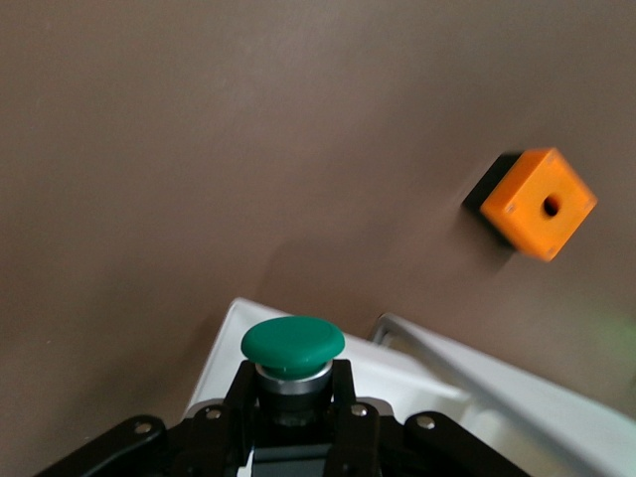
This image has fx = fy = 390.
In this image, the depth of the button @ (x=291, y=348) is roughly 14 centimetres.
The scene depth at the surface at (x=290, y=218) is 36 centimetres.
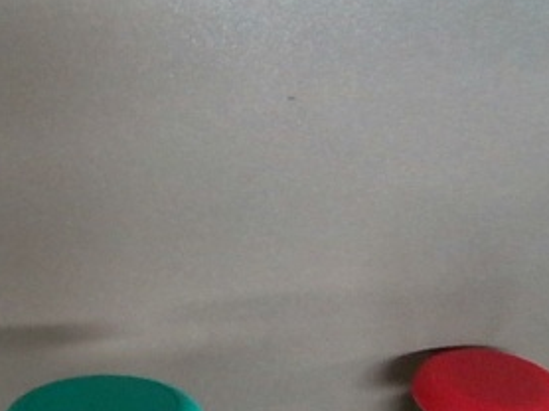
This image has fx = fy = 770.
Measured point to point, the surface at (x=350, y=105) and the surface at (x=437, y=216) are 4 centimetres apart.
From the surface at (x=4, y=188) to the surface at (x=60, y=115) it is 2 centimetres.
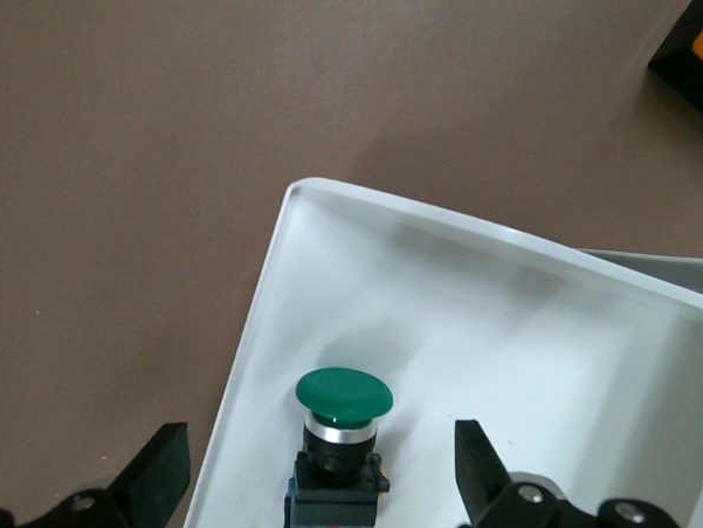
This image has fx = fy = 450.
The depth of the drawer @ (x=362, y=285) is 19 centimetres.
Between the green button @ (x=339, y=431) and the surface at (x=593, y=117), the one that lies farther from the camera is the surface at (x=593, y=117).
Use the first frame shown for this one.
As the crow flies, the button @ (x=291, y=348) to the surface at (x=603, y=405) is 55 centimetres.
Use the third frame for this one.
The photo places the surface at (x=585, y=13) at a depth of 28 centimetres.
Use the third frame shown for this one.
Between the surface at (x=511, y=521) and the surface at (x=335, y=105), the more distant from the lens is the surface at (x=335, y=105).
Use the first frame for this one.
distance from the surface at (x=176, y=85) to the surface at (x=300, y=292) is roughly 21 centimetres
